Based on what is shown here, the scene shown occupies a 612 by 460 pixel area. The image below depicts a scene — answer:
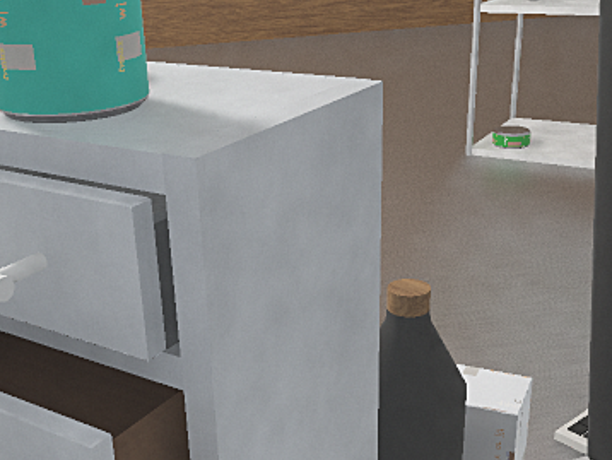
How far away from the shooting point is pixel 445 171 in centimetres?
192.7

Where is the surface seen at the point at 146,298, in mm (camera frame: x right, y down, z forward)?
(-67, 29, 363)

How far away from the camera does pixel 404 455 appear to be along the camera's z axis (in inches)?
24.12

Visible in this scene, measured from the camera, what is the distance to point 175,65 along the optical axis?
1.733 ft

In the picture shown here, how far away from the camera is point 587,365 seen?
112.6 centimetres

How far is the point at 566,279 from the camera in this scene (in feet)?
4.52

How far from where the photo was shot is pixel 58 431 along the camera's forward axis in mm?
357

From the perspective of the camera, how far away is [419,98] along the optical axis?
261.9cm

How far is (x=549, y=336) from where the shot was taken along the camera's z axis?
120.3 centimetres

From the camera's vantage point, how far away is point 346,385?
487mm
